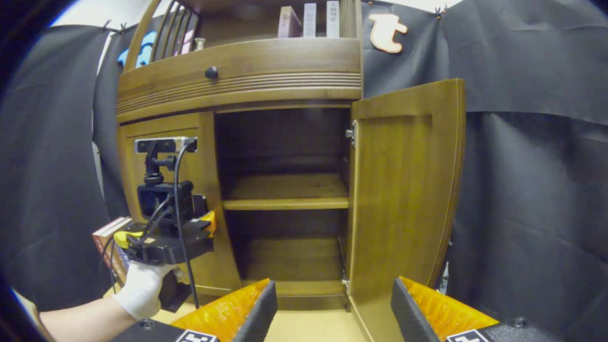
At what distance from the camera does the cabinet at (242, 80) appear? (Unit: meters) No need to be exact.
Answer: 0.43
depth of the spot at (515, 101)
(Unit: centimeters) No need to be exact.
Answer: 55
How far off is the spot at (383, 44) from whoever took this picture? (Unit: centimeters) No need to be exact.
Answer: 95
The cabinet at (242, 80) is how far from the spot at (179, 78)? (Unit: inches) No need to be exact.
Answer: 6
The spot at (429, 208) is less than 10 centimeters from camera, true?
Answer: no
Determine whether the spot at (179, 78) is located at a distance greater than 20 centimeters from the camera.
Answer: yes
